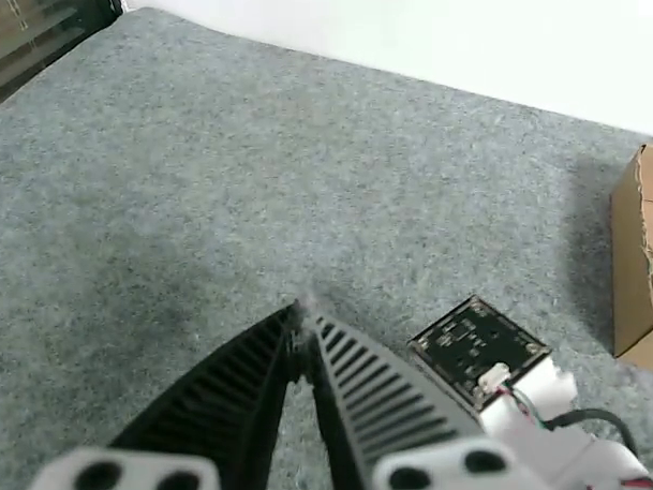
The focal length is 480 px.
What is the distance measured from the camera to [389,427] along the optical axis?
0.088m

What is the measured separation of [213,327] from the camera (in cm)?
31.2

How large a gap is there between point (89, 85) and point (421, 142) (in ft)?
1.048

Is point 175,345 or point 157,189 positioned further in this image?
point 157,189

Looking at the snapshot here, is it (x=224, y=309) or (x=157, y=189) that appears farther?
(x=157, y=189)

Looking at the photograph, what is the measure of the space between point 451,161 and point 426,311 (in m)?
0.145

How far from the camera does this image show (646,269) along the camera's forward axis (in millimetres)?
281

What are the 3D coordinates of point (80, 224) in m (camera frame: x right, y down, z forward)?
(-0.183, -0.015, 0.363)

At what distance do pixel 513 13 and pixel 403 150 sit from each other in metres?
0.140

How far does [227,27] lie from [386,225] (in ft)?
1.016

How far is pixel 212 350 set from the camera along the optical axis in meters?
0.303

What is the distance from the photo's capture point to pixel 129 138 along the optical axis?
1.376 feet

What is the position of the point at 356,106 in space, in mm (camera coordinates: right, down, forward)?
(28, -127, 442)

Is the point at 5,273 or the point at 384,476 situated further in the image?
the point at 5,273

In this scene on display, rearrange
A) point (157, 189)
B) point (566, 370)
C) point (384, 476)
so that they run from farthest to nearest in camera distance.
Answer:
1. point (157, 189)
2. point (566, 370)
3. point (384, 476)

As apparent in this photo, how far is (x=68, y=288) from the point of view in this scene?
1.086 feet

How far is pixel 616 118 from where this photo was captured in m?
0.423

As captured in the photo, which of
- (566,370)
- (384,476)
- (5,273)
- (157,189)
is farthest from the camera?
(157,189)

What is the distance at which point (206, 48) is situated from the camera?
0.501 m

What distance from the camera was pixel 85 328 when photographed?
31.3cm

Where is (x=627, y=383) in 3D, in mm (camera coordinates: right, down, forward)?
(179, 82, 287)

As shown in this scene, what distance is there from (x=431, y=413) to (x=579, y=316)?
10.52 inches
